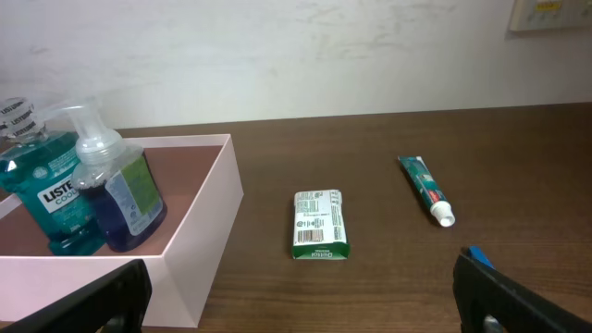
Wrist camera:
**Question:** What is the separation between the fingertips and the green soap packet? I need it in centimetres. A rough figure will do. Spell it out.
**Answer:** Twenty centimetres.

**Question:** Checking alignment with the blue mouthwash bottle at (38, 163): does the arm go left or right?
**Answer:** Left.

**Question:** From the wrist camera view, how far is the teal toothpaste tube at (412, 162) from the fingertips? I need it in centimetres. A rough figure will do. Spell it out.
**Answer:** Thirty-seven centimetres.

